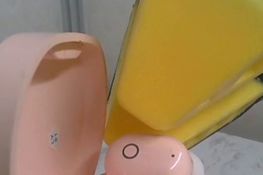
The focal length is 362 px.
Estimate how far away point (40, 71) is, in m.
0.070
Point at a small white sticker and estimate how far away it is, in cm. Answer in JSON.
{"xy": [54, 139], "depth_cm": 8.1}
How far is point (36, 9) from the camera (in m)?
0.707
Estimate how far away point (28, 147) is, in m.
0.071
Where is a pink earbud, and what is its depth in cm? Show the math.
Position in the image: (145, 166)
Opposite edges: (106, 163), (194, 169)
Apparent size = √((194 - 106)² + (169 - 163)²) = 88 px
Real size ≈ 2.1 cm
Depth = focal length · real size / apparent size = 362 · 2.1 / 88 = 8.6 cm
